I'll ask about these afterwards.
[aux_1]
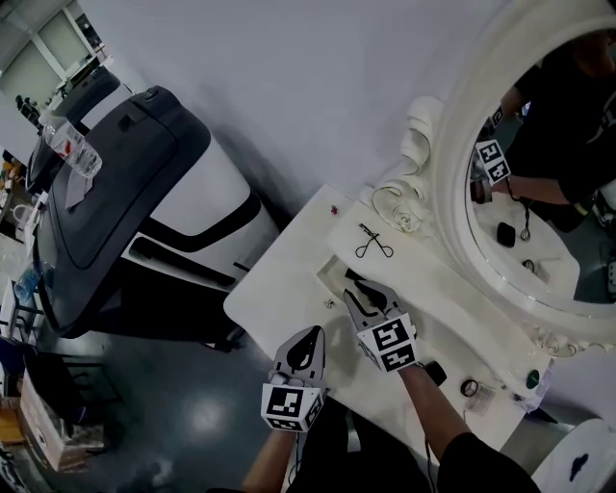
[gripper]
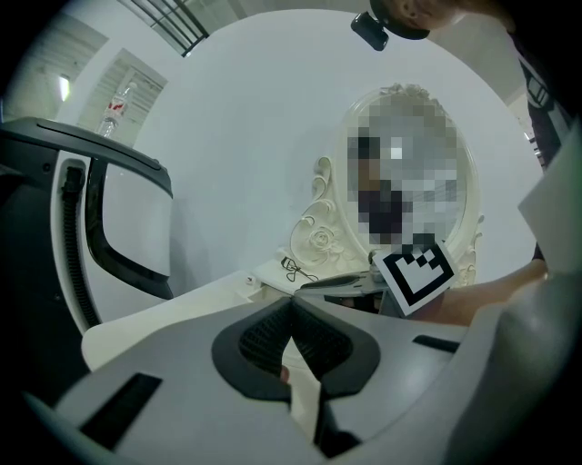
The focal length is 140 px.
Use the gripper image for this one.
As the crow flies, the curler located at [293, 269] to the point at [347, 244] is 16.0 cm.
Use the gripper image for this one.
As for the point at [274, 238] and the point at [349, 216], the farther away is the point at [274, 238].
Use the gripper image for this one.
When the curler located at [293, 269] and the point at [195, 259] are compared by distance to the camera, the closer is the curler located at [293, 269].
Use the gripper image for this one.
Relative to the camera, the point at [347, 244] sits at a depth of 35.3 cm.
